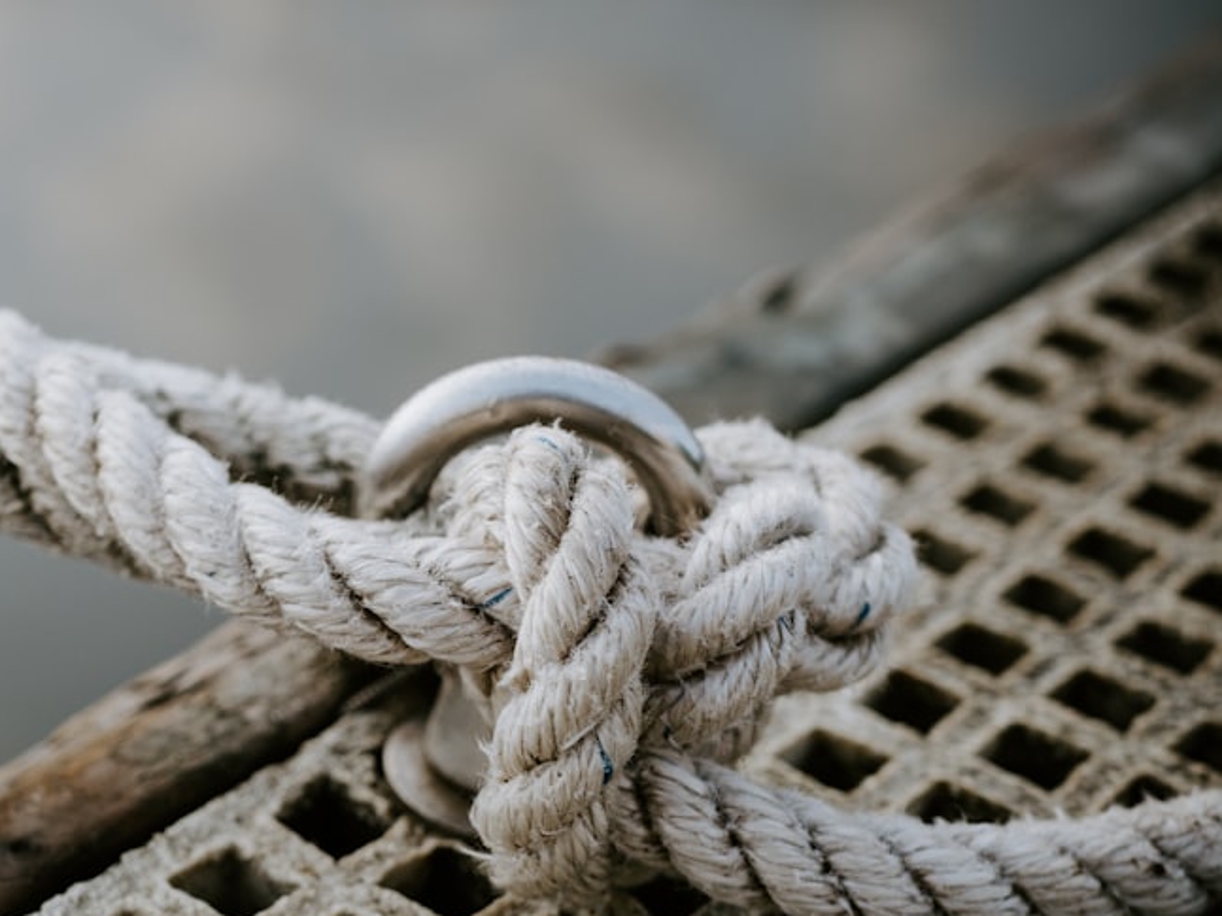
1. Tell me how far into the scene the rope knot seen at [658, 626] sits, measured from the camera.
around 46.7 cm
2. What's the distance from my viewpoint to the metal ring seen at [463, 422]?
around 48.8 cm
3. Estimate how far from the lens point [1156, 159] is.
around 72.4 cm
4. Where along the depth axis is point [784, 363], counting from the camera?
around 65.6 cm
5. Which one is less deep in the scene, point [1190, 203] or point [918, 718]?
point [918, 718]
